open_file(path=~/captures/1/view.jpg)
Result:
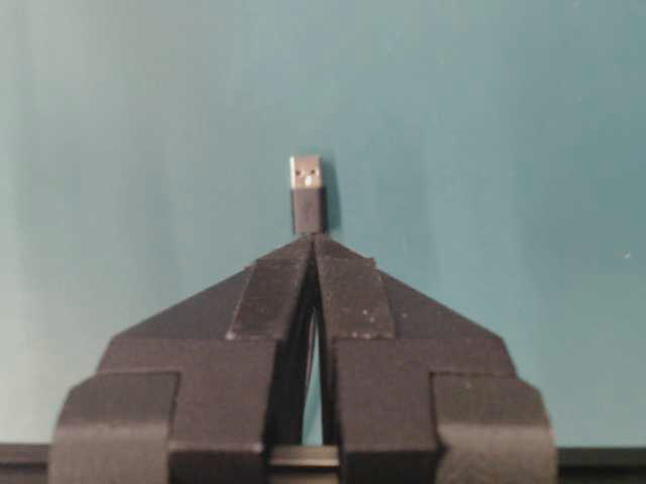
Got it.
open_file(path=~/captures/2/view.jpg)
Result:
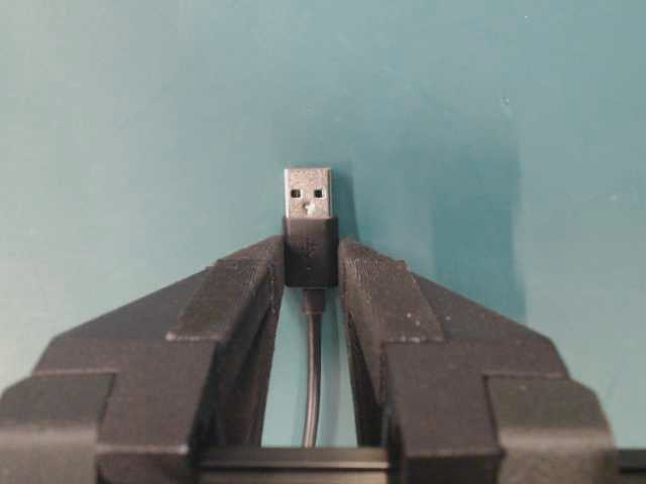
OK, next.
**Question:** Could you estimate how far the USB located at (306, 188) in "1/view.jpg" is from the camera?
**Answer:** Approx. 23.4 cm

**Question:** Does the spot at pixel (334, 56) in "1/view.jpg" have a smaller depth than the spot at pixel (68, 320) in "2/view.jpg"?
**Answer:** No

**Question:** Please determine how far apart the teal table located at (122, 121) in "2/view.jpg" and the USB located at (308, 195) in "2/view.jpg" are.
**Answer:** Approx. 4.7 cm

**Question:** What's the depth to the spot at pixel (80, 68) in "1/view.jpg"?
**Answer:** Approx. 25.8 cm

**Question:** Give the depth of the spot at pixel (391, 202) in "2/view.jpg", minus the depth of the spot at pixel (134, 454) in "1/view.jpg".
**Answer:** 8.4 cm

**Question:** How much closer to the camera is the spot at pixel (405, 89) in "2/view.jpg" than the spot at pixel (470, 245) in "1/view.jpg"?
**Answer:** 9.0 cm

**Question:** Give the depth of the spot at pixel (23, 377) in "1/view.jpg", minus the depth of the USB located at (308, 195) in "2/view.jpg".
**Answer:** 9.4 cm

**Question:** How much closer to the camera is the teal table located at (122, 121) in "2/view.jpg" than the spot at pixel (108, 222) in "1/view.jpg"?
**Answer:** 10.1 cm

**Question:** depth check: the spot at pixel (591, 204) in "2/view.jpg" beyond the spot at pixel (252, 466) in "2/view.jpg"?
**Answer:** Yes

